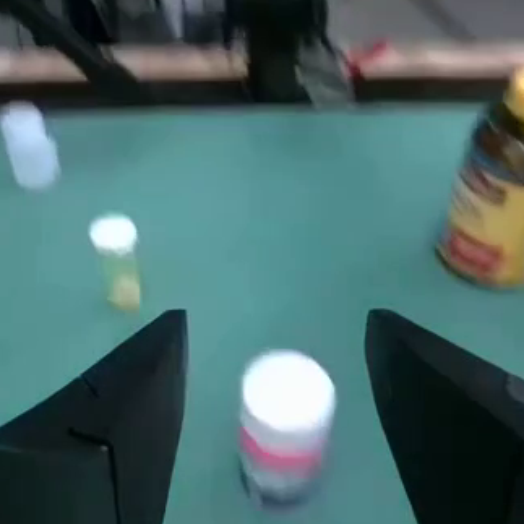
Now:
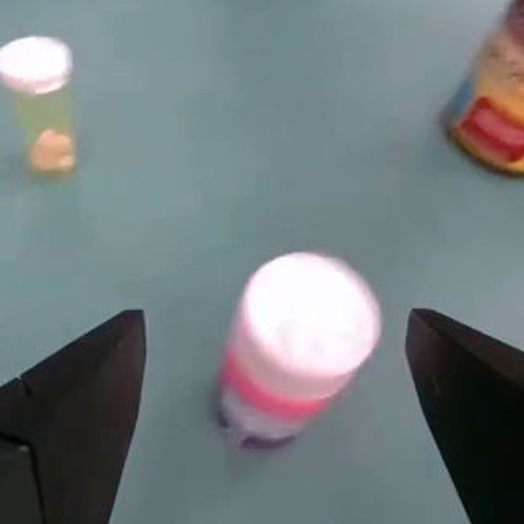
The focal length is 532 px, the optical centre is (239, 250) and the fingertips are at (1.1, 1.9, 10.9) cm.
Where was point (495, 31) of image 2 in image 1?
[456, 180]
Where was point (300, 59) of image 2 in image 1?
[317, 208]
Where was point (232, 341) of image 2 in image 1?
[242, 415]
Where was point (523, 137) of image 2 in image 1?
[489, 257]
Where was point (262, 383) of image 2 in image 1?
[261, 442]
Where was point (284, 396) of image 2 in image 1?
[278, 451]
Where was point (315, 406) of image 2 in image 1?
[302, 459]
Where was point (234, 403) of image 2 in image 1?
[250, 468]
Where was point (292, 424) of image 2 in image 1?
[293, 477]
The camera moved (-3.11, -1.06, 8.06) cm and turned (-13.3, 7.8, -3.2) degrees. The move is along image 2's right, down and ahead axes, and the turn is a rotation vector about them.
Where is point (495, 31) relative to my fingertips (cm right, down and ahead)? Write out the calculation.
Match in image 1: (456, 180)
Lens distortion: small
With the camera's turn undone = (456, 180) rotated by (13.3, -7.8, 3.2) degrees = (392, 65)
Shift in x = 392 - 495 = -103 px
Pixels from centre = 392 - 239 = 153 px
Depth = (focal length × move right - pixels from centre × move ahead) / shift = (532 × (-3.11) - 153 × 8.06) / (-103) = (-1654.52 - 1233.18) / (-103) = -2887.7 / (-103) = 28.0 cm
Right of the camera = (x - centre x) × depth / focal length = (495 - 239) × 28.0 / 532 = 13.5 cm
Down from the camera = (y - centre y) × depth / focal length = (31 - 250) × 28.0 / 532 = -11.5 cm
From the fingertips = (right, down, depth) - fingertips = (13.5, -11.5, 28.0) - (1.1, 1.9, 10.9) = (12.4, -13.4, 17.1) cm
Between the fingers? no
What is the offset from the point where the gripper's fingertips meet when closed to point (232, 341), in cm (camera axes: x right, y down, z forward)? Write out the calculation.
Match in image 1: (242, 415)
Lens distortion: small
With the camera's turn undone = (242, 415) rotated by (13.3, -7.8, 3.2) degrees = (165, 285)
Shift in x = 165 - 232 = -67 px
Pixels from centre = 165 - 239 = -74 px
Depth = (focal length × move right - pixels from centre × move ahead) / shift = (532 × (-3.11) - (-74) × 8.06) / (-67) = (-1654.52 - (-596.44)) / (-67) = -1058.08 / (-67) = 15.8 cm
Right of the camera = (x - centre x) × depth / focal length = (232 - 239) × 15.8 / 532 = -0.2 cm
Down from the camera = (y - centre y) × depth / focal length = (341 - 250) × 15.8 / 532 = 2.7 cm
From the fingertips = (right, down, depth) - fingertips = (-0.2, 2.7, 15.8) - (1.1, 1.9, 10.9) = (-1.3, 0.8, 4.9) cm
Between the fingers? no
